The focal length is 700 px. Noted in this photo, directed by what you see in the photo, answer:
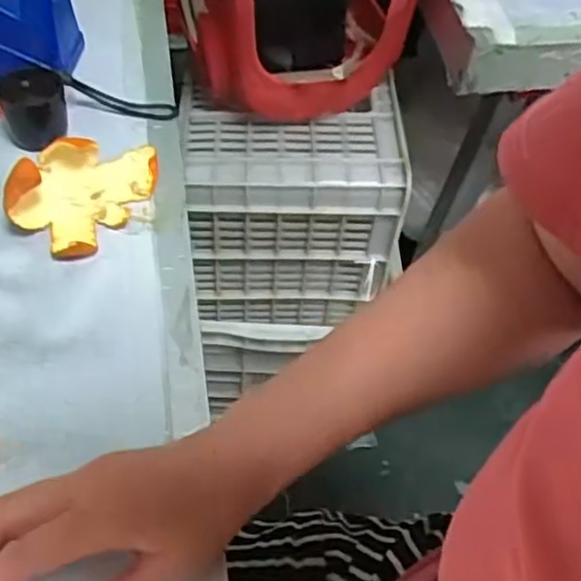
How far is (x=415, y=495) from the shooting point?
3.618 feet

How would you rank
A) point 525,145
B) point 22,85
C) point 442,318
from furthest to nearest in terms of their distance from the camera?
1. point 22,85
2. point 442,318
3. point 525,145

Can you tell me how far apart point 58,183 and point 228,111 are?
0.393m

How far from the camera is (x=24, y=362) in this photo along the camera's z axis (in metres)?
0.451

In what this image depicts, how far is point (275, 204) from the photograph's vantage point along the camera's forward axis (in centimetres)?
82.6

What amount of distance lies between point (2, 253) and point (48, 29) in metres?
0.224

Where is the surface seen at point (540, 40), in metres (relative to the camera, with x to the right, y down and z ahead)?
(0.233, -0.233, 0.709)

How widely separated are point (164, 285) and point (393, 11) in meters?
0.416

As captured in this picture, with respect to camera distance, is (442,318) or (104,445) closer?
(442,318)

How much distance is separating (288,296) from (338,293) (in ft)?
0.220

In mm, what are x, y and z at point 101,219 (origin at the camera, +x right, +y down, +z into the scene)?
(-145, -55, 536)

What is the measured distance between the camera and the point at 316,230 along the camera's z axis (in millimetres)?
863

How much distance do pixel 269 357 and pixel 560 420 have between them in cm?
79.4

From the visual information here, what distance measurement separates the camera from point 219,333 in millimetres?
936

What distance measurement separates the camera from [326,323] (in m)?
0.975

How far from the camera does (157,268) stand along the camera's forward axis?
0.512 m

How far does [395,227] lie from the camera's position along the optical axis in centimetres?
85.8

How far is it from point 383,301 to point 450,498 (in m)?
0.785

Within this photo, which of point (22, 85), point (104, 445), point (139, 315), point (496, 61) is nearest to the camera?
point (104, 445)

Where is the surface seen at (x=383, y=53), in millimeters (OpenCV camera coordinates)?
(97, -252, 788)

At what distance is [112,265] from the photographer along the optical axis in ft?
1.677

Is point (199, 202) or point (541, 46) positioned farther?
point (199, 202)

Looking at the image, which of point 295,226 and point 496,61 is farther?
point 295,226
